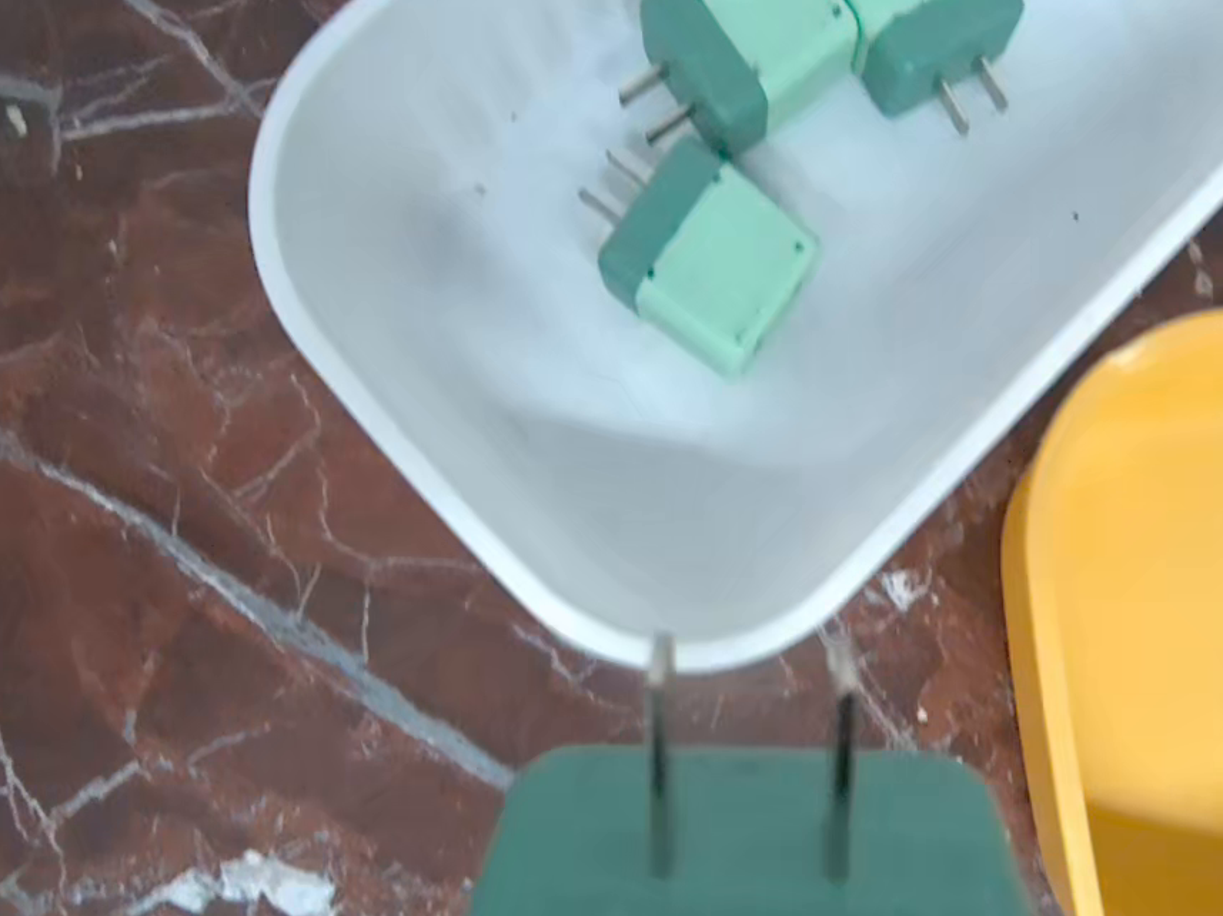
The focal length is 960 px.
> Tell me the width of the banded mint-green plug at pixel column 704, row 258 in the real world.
Probably around 0.046 m.
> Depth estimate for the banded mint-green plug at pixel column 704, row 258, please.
0.244 m or so.
